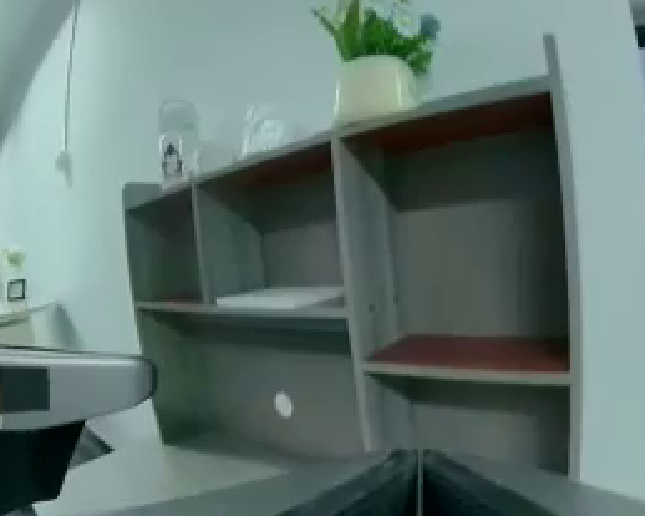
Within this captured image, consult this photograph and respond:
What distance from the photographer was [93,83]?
128.8 cm

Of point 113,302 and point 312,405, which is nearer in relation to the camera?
point 312,405

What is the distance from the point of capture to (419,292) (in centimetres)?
50.5

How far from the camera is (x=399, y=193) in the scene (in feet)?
1.68

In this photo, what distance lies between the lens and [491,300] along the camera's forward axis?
43.9cm

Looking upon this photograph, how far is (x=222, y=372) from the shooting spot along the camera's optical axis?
0.83m

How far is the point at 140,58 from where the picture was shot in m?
1.02

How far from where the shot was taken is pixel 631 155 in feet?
1.04

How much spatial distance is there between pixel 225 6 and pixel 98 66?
0.80m

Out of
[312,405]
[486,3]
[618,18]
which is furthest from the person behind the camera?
[312,405]

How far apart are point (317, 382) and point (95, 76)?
1361mm

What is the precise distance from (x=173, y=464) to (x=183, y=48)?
3.062 feet

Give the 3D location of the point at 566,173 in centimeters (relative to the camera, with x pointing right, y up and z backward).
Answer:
(20.7, 7.7, -27.4)

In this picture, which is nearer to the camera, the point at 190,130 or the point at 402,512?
the point at 402,512

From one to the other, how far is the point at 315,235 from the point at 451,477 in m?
0.54

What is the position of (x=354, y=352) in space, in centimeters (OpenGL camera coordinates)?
(3.6, -11.2, -43.6)

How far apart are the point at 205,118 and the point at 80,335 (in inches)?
48.17

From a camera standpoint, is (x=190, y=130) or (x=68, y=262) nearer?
(x=190, y=130)

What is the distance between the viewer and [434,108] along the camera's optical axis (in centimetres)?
34.5

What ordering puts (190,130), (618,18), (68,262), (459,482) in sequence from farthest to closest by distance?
(68,262)
(190,130)
(618,18)
(459,482)

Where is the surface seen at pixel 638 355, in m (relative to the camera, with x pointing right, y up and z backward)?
(0.358, -0.114, -0.324)

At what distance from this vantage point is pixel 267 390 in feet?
2.44

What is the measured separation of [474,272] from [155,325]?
710 mm
